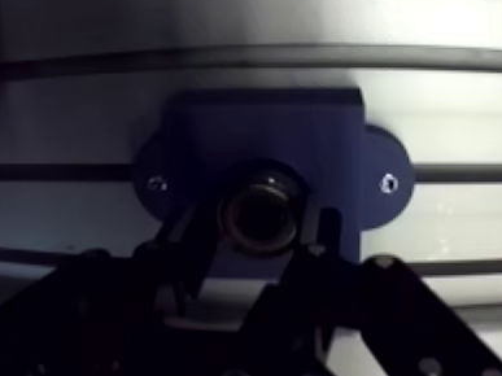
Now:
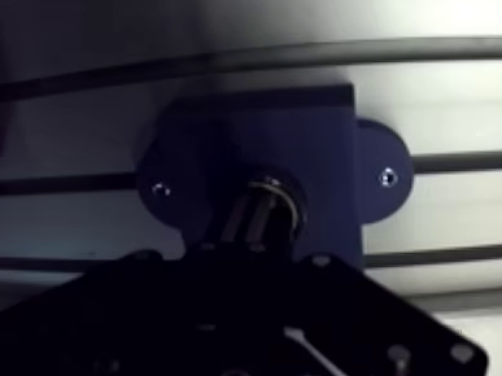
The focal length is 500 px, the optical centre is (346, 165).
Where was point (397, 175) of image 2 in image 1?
[398, 183]
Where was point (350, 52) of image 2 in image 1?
[351, 56]
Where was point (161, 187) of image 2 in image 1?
[157, 181]
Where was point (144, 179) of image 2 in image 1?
[140, 172]
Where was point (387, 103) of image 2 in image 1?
[386, 109]
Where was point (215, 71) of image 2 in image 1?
[217, 66]
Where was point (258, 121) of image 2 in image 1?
[259, 115]
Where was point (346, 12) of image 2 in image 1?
[352, 16]
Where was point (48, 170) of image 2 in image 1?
[34, 157]
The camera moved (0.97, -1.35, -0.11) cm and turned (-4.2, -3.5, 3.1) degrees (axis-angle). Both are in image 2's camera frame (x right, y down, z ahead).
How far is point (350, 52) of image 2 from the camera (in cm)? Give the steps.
Match in image 1: (351, 56)
Lens distortion: small
Corrected for the turn = (351, 56) rotated by (4.2, 3.5, -3.1) degrees = (375, 16)
Parallax in y = 16 - 52 = -36 px
Pixels from centre = 16 - 165 = -149 px
Depth = (focal length * move down - pixels from centre * move ahead) / parallax = (500 * (-1.35) - (-149) * (-0.11)) / (-36) = (-675 - 16.39) / (-36) = -691.39 / (-36) = 19.2 cm
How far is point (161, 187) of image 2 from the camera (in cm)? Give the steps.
Match in image 1: (157, 181)
Lens distortion: too large to triangulate
Depth: about 20.1 cm
